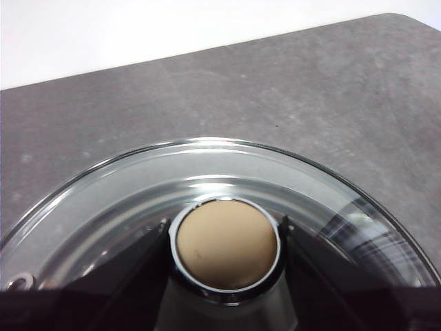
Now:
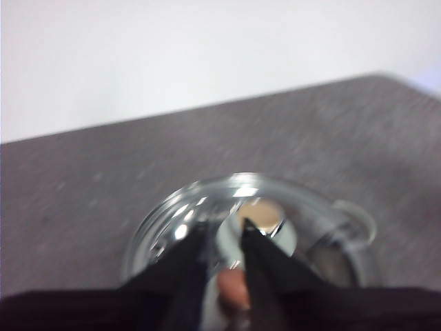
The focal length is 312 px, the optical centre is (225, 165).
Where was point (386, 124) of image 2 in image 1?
[404, 78]
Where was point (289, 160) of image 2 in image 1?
[285, 128]
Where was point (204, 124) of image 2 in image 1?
[175, 81]
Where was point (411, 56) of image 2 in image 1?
out of view
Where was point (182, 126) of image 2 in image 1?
[147, 84]
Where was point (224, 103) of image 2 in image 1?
[201, 52]
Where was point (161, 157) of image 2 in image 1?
[117, 127]
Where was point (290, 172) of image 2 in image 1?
[287, 146]
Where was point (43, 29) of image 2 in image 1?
out of view
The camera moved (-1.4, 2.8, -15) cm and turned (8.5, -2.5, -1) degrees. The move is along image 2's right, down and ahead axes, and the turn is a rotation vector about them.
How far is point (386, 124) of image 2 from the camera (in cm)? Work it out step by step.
In image 1: (404, 78)
Lens distortion: small
Corrected for the turn = (404, 78) rotated by (-8.5, 2.5, 1) degrees = (418, 128)
Shift in x = 418 − 386 = 32 px
Pixels from centre = 418 − 225 = 193 px
Depth = (focal length × move right − pixels from centre × move ahead) / shift = (312 × (-1.4) − 193 × (-15)) / 32 = (-436.8 − (-2895)) / 32 = 2458.2 / 32 = 76.8 cm
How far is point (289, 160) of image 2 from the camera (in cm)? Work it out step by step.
In image 1: (285, 128)
Lens distortion: small
Corrected for the turn = (285, 128) rotated by (-8.5, 2.5, 1) degrees = (299, 176)
Shift in y = 176 − 160 = 16 px
Pixels from centre = 176 − 165 = 11 px
Depth = (focal length × move down − pixels from centre × move ahead) / shift = (312 × 2.8 − 11 × (-15)) / 16 = (873.6 − (-165)) / 16 = 1038.6 / 16 = 64.9 cm
